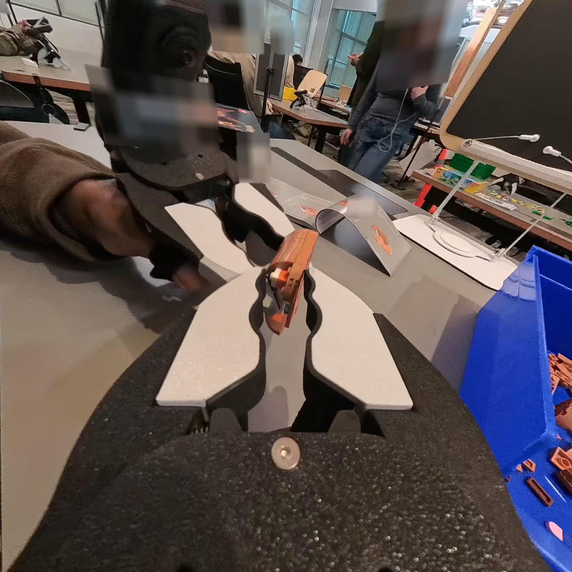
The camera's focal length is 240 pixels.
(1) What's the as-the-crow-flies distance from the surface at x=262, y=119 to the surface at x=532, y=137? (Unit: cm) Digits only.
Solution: 190.5
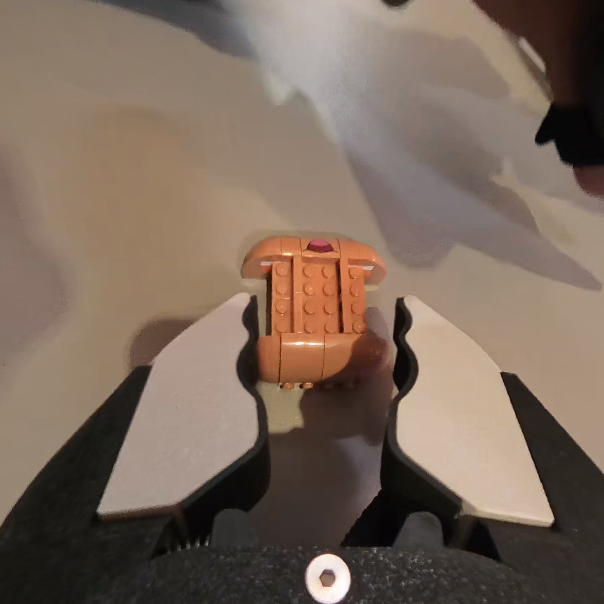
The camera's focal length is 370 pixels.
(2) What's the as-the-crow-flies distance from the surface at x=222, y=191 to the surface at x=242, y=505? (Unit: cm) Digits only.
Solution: 14.7
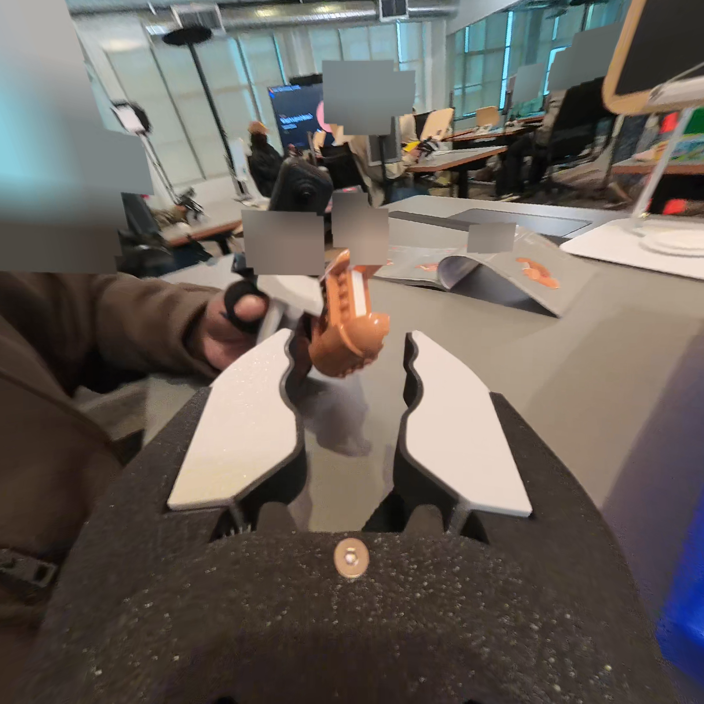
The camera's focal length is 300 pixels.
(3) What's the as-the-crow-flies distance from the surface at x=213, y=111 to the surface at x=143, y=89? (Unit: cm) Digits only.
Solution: 383.0
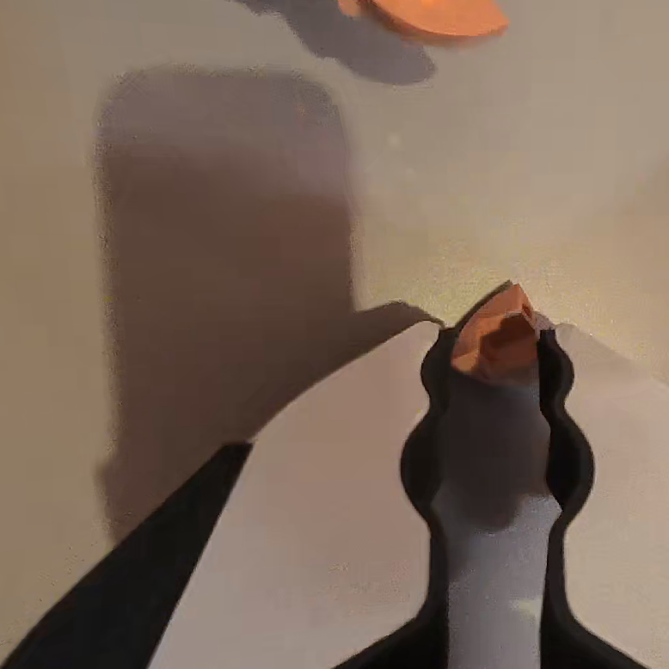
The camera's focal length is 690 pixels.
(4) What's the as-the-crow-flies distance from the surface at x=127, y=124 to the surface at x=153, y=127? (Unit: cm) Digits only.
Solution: 0.5
